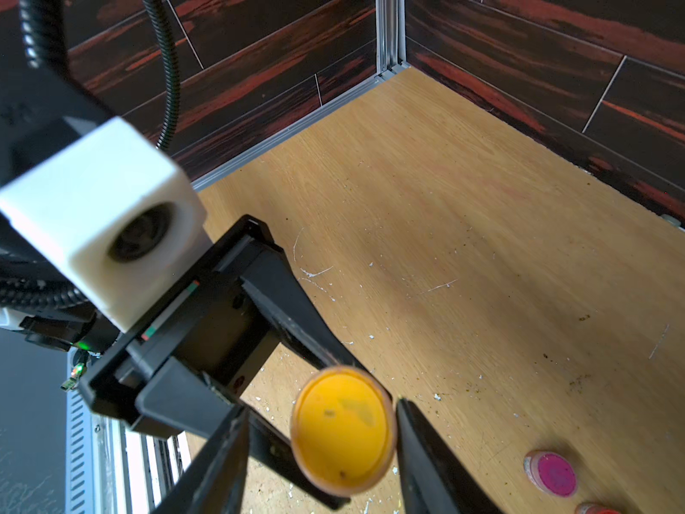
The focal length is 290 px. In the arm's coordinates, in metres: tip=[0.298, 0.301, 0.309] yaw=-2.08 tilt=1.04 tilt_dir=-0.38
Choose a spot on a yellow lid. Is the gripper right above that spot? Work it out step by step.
Yellow lid: at (343, 427)
Going straight down, the gripper lands at: (316, 418)
Error right in the image ≈ 0.010 m
Error up in the image ≈ -0.003 m
Image right, in the arm's axes = (cos(yaw), sin(yaw)) = (cos(-2.08), sin(-2.08)) = (-0.487, -0.873)
Image up, in the arm's axes = (-sin(yaw), cos(yaw)) = (0.873, -0.487)
Move = error right * image right + error up * image up = 0.010 * (-0.487, -0.873) + (-0.003) * (0.873, -0.487) = (-0.007, -0.007) m
New position = tip + move = (0.298, 0.301) + (-0.007, -0.007) = (0.291, 0.294) m
Distance to move = sqrt((-0.007)^2 + (-0.007)^2) = 0.010 m
Lined up (within 0.02 m)? 0.010 < 0.02, so yes
